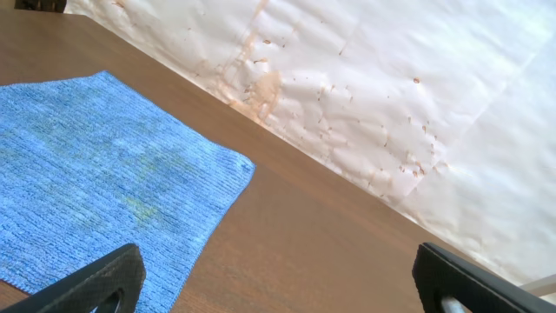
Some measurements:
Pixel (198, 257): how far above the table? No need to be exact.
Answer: 0 in
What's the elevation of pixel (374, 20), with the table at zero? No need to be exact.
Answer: 12 in
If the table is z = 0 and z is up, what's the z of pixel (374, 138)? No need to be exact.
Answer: 4 in
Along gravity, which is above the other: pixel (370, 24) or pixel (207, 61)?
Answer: pixel (370, 24)
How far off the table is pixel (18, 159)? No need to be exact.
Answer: 0 in
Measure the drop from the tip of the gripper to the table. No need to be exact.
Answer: 7 in
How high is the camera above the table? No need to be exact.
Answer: 10 in
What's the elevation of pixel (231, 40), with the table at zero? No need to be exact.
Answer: 5 in
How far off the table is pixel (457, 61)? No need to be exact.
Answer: 12 in
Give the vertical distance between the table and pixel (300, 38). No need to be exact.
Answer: 8 in
